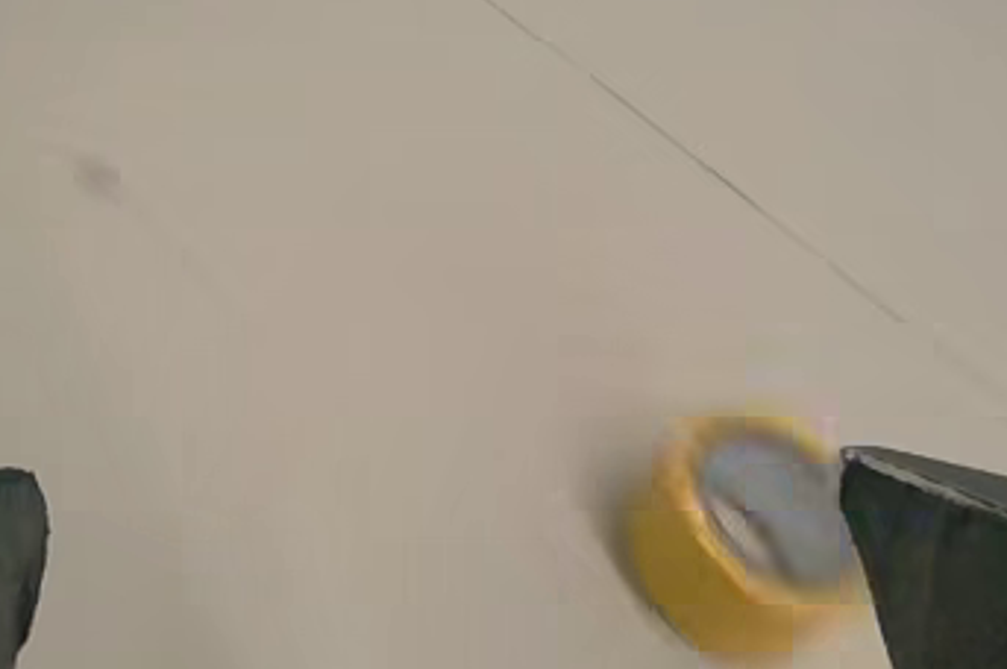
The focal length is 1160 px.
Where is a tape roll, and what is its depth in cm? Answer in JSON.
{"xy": [744, 558], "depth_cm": 19.6}
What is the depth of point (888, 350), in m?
0.29
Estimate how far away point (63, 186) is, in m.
0.21
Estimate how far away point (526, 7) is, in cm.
32.5
